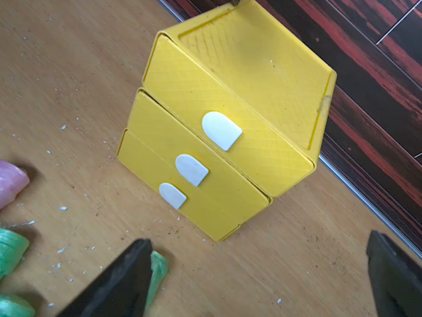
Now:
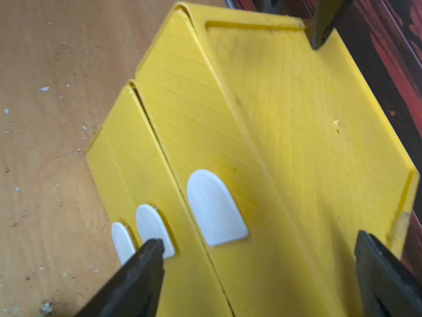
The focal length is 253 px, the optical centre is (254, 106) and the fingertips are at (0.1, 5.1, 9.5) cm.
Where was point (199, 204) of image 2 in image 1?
[213, 132]
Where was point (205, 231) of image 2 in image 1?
[221, 145]
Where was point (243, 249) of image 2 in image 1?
[242, 141]
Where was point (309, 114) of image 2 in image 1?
[253, 62]
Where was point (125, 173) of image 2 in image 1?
[156, 148]
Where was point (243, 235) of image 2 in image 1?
[240, 133]
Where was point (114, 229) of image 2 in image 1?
[162, 189]
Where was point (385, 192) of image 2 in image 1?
[313, 89]
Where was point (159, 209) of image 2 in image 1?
[189, 153]
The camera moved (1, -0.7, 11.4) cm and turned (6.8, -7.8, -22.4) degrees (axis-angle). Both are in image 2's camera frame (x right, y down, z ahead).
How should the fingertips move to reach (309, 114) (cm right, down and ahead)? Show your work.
Same point in image 1: (253, 62)
Lens distortion: small, but non-square pixels can throw off triangulation
Estimated depth ≈ 17.7 cm
Right of the camera = (x - centre x) · depth / focal length = (309 - 254) · 17.7 / 253 = 3.8 cm
Down from the camera = (y - centre y) · depth / focal length = (114 - 106) · 17.7 / 253 = 0.6 cm
From the fingertips = (right, down, depth) - fingertips = (3.8, 0.6, 17.7) - (0.1, 5.1, 9.5) = (3.7, -4.5, 8.2) cm
If I closed now, would that point be between the fingertips? no
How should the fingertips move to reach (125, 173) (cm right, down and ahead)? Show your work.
Same point in image 1: (156, 148)
Lens distortion: small
With the camera's turn undone = (156, 148) rotated by (-6.8, 7.8, 22.4) degrees = (178, 143)
Parallax in x = 178 - 125 = 53 px
Pixels from centre = 178 - 254 = -76 px
Depth = (focal length · move right - pixels from centre · move ahead) / parallax = (253 · 1 - (-76) · 11.4) / 53 = (253 - (-866.4)) / 53 = 1119.4 / 53 = 21.1 cm
Right of the camera ≈ -10.8 cm
Down from the camera ≈ 5.3 cm
From the fingertips = (right, down, depth) - fingertips = (-10.8, 5.3, 21.1) - (0.1, 5.1, 9.5) = (-10.9, 0.2, 11.6) cm
If I closed now, would that point be between the fingertips? no
